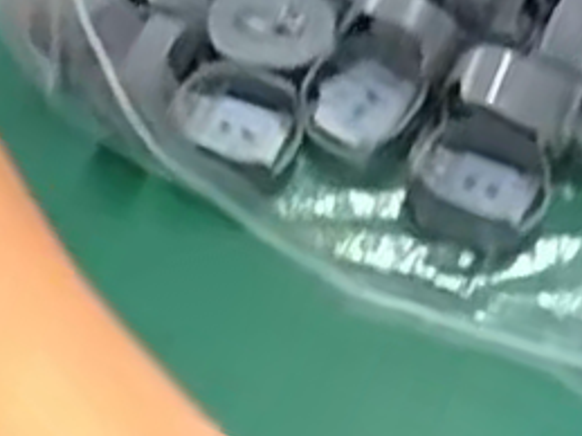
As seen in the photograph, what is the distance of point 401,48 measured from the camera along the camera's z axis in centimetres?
35.3

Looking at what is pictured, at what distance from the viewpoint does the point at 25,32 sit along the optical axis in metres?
0.355

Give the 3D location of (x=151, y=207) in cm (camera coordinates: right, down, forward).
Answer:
(-3.0, -0.2, 34.6)

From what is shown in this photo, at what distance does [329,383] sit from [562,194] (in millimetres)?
64

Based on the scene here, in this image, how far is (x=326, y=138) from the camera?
35.1 cm

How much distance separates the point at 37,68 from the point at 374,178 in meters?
0.080

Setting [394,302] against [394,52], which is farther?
[394,52]

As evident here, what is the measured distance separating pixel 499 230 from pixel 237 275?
2.20 inches

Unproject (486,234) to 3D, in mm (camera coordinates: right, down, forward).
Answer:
(40, 4, 334)

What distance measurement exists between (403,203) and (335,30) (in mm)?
42

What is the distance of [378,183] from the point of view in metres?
0.345

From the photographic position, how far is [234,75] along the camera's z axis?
1.148ft

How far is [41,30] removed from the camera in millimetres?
350

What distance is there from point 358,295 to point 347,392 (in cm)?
2.4

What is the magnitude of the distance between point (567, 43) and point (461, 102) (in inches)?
0.99

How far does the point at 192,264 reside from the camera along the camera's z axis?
0.347m

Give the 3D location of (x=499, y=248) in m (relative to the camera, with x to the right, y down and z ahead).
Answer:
(0.043, 0.006, 0.336)

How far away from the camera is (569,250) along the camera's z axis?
1.122 feet

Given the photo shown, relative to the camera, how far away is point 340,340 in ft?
1.078
